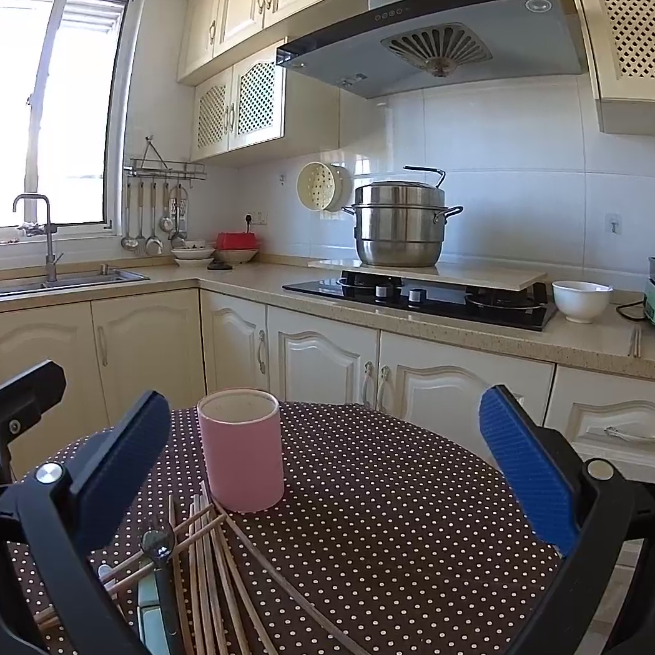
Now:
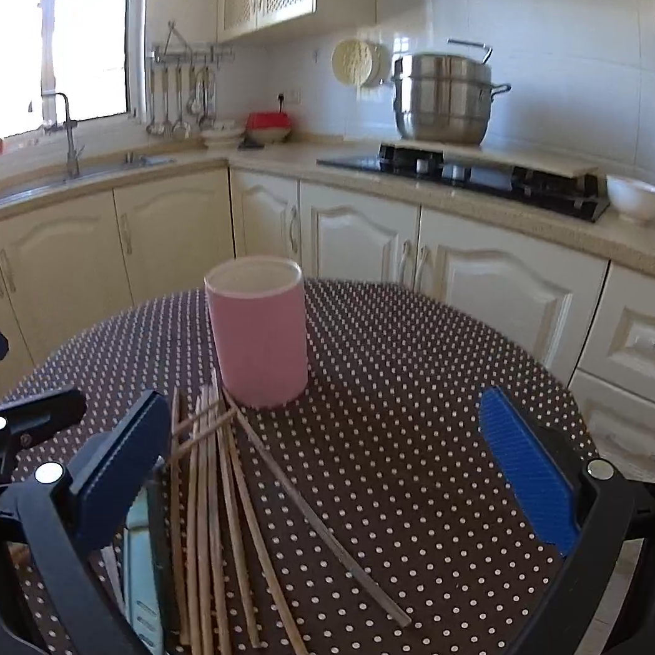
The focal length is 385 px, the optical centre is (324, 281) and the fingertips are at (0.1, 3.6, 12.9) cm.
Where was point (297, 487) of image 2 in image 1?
[281, 573]
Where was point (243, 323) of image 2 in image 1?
[230, 444]
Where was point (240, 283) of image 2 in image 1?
[224, 411]
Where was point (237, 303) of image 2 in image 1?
[224, 428]
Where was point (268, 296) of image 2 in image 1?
[250, 423]
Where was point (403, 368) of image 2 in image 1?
[366, 478]
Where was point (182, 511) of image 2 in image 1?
[185, 593]
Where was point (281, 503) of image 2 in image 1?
[269, 586]
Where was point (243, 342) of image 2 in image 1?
[230, 459]
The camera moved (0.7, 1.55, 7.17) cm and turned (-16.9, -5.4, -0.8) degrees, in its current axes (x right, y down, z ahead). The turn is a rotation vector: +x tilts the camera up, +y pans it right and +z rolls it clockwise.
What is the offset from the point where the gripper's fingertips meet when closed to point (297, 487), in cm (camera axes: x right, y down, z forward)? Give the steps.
In image 1: (281, 573)
Lens distortion: too large to triangulate
Estimated depth ≈ 24.1 cm
Right of the camera ≈ -1.9 cm
Down from the camera ≈ 14.4 cm
Offset = (right, down, depth) − fingertips = (-1.9, 14.4, 24.1) − (0.1, 3.6, 12.9) = (-2.0, 10.8, 11.2) cm
Between the fingers? no
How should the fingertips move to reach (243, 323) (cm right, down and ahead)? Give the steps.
In image 1: (230, 444)
Lens distortion: too large to triangulate
Estimated depth ≈ 29.2 cm
Right of the camera ≈ -6.3 cm
Down from the camera ≈ 3.2 cm
Offset = (right, down, depth) − fingertips = (-6.3, 3.2, 29.2) − (0.1, 3.6, 12.9) = (-6.4, -0.4, 16.3) cm
Between the fingers? no
